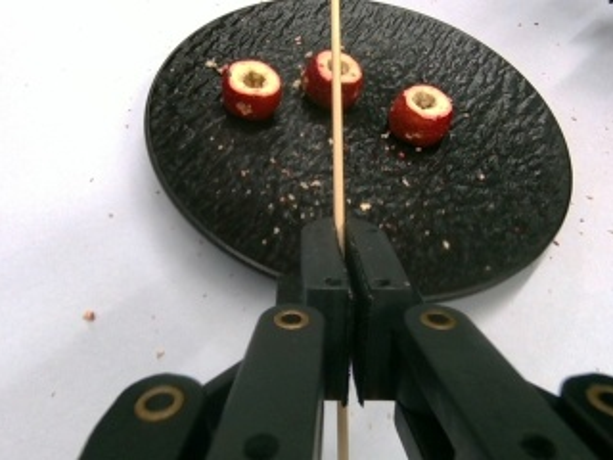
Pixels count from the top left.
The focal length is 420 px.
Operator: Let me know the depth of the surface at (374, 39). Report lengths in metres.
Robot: The depth is 0.258 m.
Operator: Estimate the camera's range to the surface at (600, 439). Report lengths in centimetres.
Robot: About 5.3 cm from the camera.
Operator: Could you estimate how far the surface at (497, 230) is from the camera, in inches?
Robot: Approximately 7.2 in.
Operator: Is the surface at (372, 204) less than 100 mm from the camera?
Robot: no
